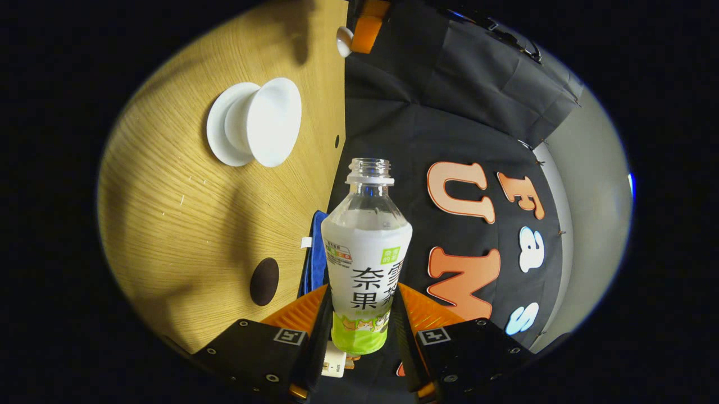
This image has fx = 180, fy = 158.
Tell me whether the point at column 349, row 297 is closer to the camera than the point at column 361, row 104. (Y/N)
Y.
Okay, how far behind the bottle at column 367, row 263 does the point at column 345, row 122 sit? Roughly is fine.
0.64 metres.
How much more remote from the camera is the point at column 451, row 106 than the point at column 349, row 291? Roughly is fine.
0.58 metres.
In this picture, how far from the camera is the point at column 425, row 176? Roughly is fine.
0.67 metres.
What's the camera's distance to the point at column 328, row 317? Roughly is fine.
0.10 metres.
